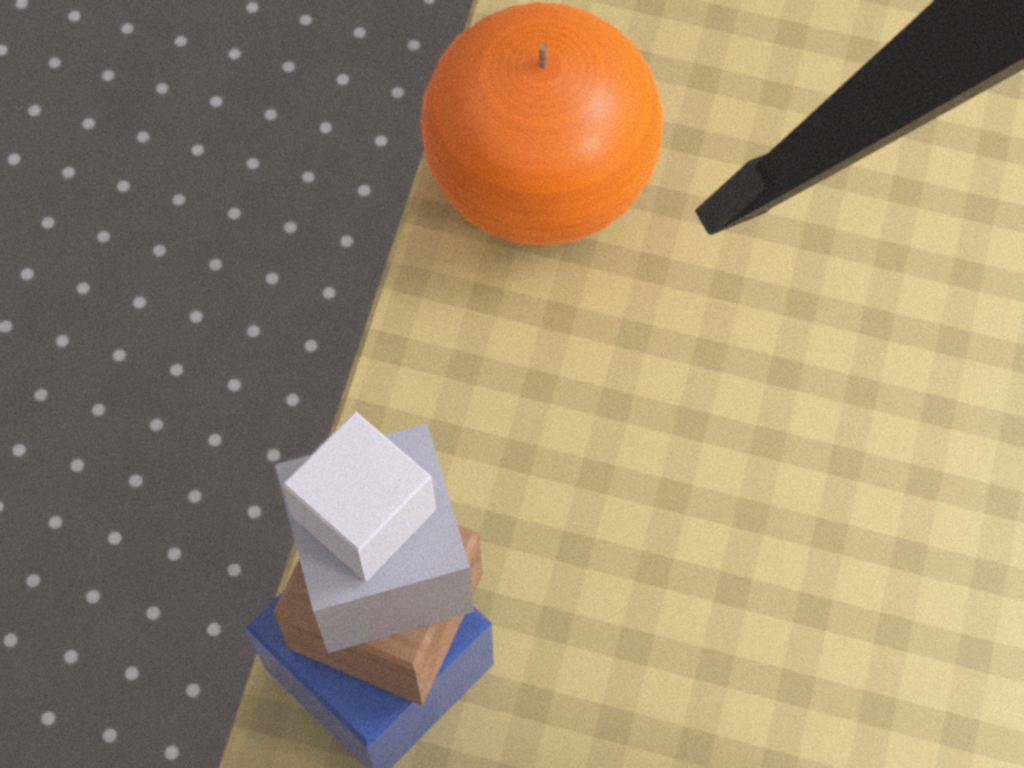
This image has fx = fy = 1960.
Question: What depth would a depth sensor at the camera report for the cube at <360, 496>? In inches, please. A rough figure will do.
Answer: 18 inches

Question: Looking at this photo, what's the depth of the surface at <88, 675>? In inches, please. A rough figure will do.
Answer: 56 inches

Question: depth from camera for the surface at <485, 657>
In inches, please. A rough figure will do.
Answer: 22 inches

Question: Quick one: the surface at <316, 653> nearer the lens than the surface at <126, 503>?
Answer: yes

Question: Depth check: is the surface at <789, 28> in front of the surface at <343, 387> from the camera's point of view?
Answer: yes

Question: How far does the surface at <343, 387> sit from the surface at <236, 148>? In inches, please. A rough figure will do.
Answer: 9 inches

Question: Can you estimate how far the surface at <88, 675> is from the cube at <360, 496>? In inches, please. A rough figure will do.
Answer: 40 inches

